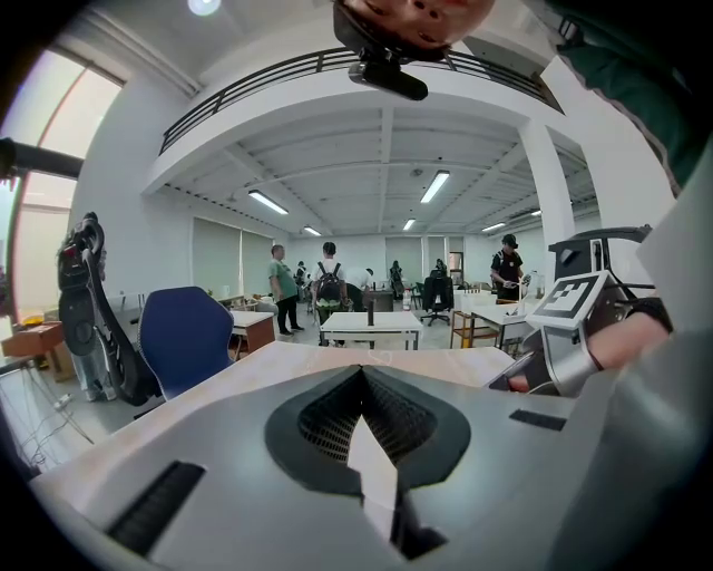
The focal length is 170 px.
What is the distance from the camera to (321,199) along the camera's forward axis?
348.8 cm

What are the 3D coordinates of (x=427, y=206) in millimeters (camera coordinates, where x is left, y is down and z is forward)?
(-1786, -2029, 3970)

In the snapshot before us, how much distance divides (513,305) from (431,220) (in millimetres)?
3733

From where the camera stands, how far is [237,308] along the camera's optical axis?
3.24 m

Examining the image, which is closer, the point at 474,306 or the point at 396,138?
the point at 474,306

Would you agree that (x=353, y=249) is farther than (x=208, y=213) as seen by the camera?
Yes

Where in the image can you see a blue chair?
(183, 336)

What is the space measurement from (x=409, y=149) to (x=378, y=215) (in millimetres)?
2529

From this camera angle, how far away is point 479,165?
204.7 centimetres

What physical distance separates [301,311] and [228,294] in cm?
197.5

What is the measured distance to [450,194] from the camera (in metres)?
3.20

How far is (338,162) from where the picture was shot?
7.254 ft

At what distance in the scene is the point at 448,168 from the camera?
2.27 m

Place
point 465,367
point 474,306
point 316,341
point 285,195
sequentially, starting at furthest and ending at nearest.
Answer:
1. point 285,195
2. point 316,341
3. point 474,306
4. point 465,367

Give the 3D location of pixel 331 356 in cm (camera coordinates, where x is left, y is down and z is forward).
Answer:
(6.2, 16.5, 36.8)

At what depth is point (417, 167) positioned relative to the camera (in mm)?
2339

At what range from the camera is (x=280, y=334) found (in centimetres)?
284.5

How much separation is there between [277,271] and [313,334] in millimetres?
1254
